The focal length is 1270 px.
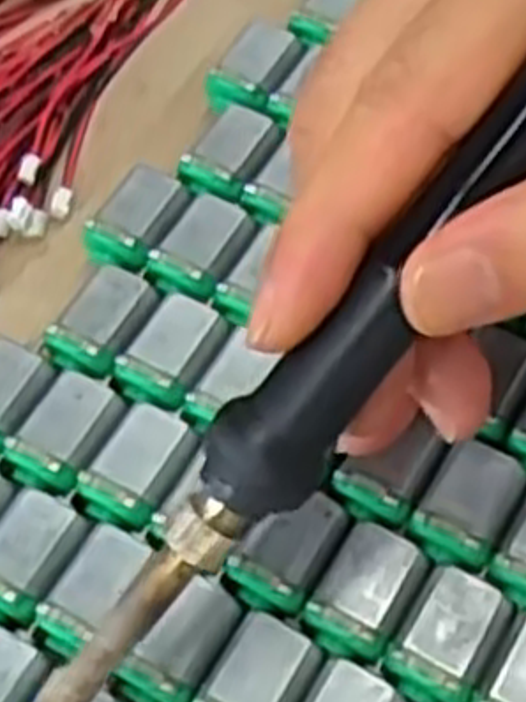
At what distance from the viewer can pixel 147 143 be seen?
1.131ft

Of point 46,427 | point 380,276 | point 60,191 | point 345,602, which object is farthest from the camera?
point 60,191

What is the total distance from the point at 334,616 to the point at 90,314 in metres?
0.09

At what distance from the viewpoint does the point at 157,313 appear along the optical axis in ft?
1.00

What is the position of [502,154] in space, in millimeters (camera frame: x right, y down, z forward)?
(41, -34, 217)

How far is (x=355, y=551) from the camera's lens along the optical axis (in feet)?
0.89

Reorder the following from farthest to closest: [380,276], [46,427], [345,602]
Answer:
[46,427] → [345,602] → [380,276]

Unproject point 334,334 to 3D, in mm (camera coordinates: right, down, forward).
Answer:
(12, -3, 221)

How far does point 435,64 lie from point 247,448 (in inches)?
2.93

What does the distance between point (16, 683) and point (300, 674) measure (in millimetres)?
57

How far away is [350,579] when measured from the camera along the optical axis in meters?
0.27

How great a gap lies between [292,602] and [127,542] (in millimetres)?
38

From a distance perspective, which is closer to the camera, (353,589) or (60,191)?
(353,589)

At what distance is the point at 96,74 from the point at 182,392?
0.11m

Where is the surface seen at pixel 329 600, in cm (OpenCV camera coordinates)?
(1.4, 5.1, 26.6)

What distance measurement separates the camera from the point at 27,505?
0.941ft

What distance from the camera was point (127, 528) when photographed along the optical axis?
11.16 inches

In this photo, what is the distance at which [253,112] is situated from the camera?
1.078 ft

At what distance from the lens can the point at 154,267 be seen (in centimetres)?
31.1

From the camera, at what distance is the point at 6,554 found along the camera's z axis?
282 mm

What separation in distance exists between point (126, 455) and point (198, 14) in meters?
0.14

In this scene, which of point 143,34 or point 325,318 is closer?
point 325,318

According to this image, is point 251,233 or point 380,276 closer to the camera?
point 380,276
